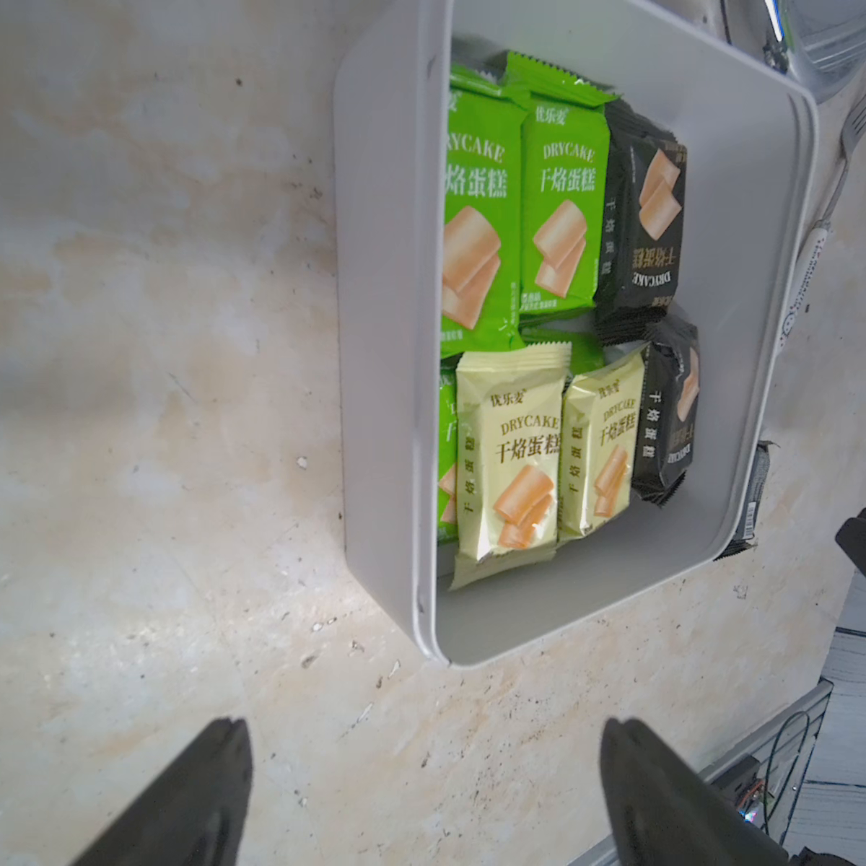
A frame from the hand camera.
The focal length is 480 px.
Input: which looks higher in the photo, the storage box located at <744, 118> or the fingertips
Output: the storage box located at <744, 118>
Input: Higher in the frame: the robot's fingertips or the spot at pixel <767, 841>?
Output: the robot's fingertips
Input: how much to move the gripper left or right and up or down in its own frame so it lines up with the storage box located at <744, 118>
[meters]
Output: 0.13 to the right, 0.11 up
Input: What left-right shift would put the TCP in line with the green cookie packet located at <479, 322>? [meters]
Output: 0.02 to the right
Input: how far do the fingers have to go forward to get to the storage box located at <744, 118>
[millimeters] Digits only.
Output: 161
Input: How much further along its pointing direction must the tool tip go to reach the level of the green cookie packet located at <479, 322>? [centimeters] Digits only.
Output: 9
